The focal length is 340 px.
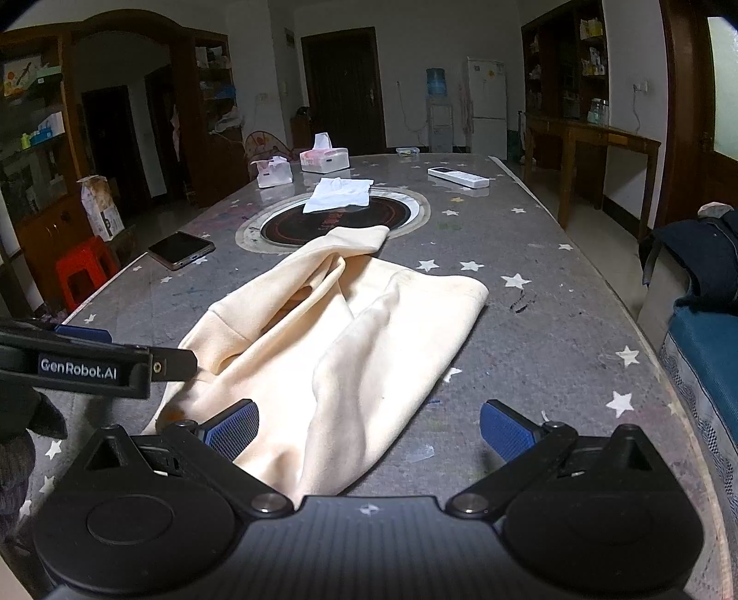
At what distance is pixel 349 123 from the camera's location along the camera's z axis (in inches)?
164.62

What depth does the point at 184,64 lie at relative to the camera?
248.7 cm

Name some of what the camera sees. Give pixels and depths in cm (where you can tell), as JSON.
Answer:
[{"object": "star-printed table", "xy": [531, 351], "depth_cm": 23.4}, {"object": "crumpled cream garment", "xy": [323, 333]}]

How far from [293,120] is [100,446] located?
4.60m

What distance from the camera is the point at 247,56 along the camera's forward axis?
3.05 metres

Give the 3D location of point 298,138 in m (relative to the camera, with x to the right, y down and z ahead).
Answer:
(-0.892, -2.303, 3.861)

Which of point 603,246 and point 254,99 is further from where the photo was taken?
point 254,99

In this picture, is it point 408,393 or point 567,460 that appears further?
point 408,393

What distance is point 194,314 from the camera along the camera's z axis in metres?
0.32

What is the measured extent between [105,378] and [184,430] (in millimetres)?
67

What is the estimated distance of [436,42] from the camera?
3372 millimetres

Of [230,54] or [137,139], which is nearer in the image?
[230,54]

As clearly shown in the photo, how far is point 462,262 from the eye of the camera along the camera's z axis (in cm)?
35.4

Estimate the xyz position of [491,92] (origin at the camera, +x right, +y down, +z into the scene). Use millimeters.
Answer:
(1534, -2840, 3391)

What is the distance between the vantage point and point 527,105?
3.57 metres

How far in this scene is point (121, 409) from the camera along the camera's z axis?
0.22 metres

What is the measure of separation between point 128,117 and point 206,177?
199.7 cm

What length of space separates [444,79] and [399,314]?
15.615ft
